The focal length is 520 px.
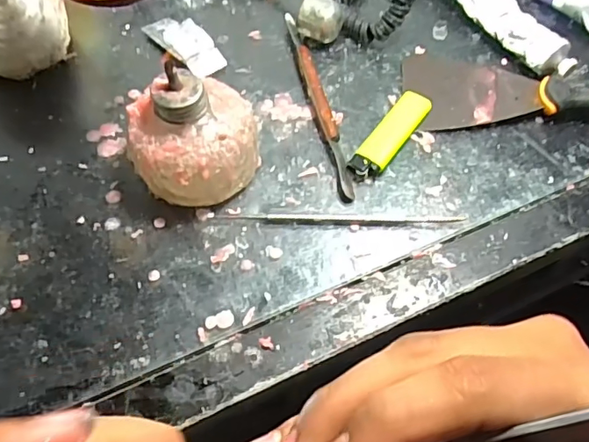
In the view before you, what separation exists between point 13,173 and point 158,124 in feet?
0.38

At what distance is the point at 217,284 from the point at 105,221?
8.3cm

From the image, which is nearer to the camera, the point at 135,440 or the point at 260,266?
the point at 135,440

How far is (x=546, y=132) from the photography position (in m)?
0.36

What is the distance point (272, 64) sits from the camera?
0.40 metres

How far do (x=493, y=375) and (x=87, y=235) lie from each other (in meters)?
0.27

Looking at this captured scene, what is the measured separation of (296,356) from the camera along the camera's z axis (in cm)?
29.1

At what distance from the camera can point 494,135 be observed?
36.2cm

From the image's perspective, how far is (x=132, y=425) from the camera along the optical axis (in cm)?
17.1

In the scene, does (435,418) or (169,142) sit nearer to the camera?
(435,418)

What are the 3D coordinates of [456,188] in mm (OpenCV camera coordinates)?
(109, -22, 342)

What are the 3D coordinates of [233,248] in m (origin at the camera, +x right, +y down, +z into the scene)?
(-0.036, 0.017, 0.323)

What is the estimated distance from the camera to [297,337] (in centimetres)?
29.6

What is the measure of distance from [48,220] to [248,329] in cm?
14.3

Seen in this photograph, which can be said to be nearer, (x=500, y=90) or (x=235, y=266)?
(x=235, y=266)

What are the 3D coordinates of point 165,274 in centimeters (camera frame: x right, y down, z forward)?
(-7.6, 3.2, 31.6)

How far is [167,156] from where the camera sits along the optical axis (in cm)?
30.2

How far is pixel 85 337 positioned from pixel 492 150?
284mm

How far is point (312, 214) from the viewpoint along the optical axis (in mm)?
329

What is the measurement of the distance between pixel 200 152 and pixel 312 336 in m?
0.12

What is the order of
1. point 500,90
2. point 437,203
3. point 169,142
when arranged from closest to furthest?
point 169,142 < point 437,203 < point 500,90

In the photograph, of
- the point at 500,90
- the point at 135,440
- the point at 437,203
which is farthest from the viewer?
the point at 500,90

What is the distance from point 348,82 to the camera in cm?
39.1
